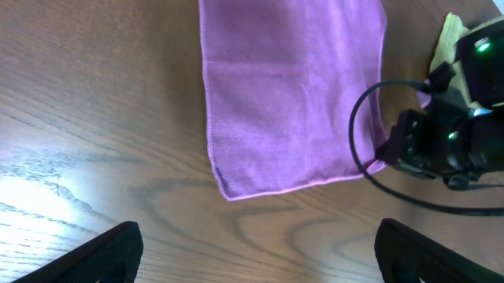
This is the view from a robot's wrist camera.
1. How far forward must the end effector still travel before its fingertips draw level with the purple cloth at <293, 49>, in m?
0.284 m
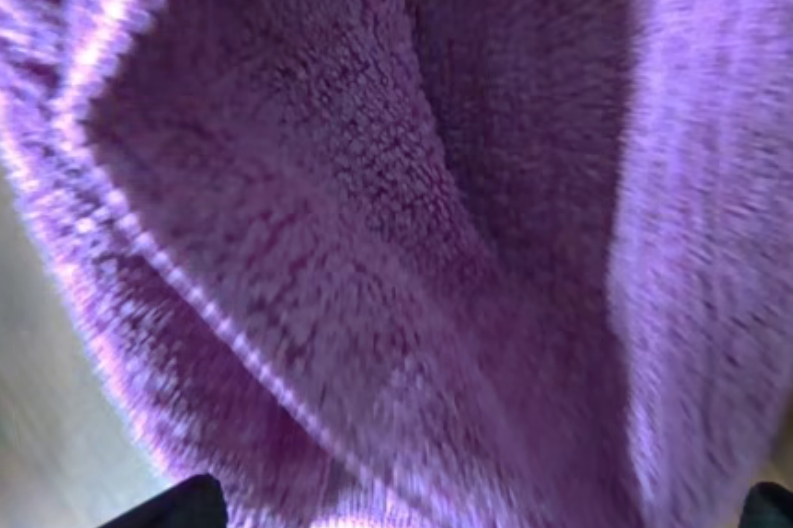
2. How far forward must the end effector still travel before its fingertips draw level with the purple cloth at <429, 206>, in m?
0.041 m
